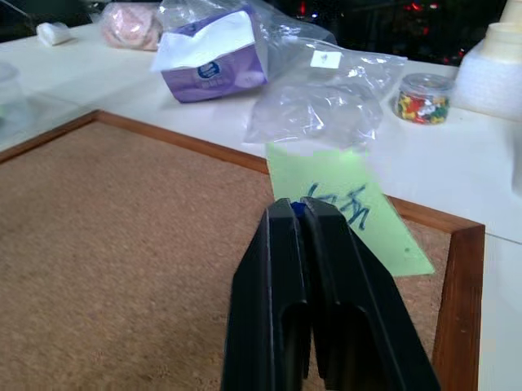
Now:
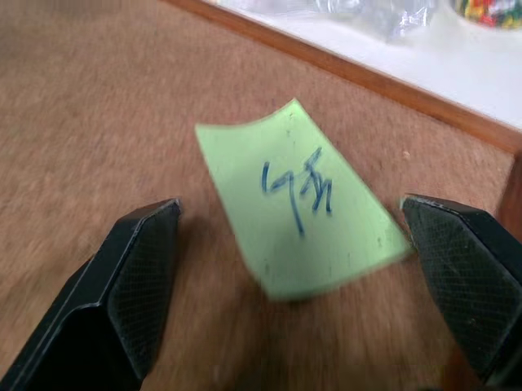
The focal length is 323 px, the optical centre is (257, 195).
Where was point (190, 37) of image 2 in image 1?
[210, 176]
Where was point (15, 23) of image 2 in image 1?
[84, 186]
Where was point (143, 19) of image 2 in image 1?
[172, 165]
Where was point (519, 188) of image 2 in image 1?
[457, 260]
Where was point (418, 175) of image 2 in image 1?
[389, 262]
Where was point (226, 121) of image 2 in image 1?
hidden
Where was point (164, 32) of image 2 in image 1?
[190, 175]
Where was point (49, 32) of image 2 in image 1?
[109, 189]
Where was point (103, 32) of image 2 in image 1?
[147, 183]
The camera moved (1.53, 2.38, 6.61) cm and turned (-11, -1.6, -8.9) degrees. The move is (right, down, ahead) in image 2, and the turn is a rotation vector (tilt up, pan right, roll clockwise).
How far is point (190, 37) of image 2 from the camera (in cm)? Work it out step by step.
Match in image 1: (210, 176)
Lens distortion: small
Corrected for the turn = (210, 176) rotated by (11, 1.6, 8.9) degrees = (226, 106)
Disparity in y = 106 − 37 = 69 px
Pixels from centre = 106 − 195 = -89 px
Depth = (focal length × move down − pixels from centre × move ahead) / disparity = (323 × 2.38 − (-89) × 6.61) / 69 = (768.74 − (-588.29)) / 69 = 1357.03 / 69 = 19.7 cm
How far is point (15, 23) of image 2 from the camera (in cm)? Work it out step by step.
Match in image 1: (84, 186)
Lens distortion: small
Corrected for the turn = (84, 186) rotated by (11, 1.6, 8.9) degrees = (98, 97)
Disparity in x = 98 − 15 = 83 px
Pixels from centre = 98 − 257 = -159 px
Depth = (focal length × move right − pixels from centre × move ahead) / disparity = (323 × 1.53 − (-159) × 6.61) / 83 = (494.19 − (-1050.99)) / 83 = 1545.18 / 83 = 18.6 cm
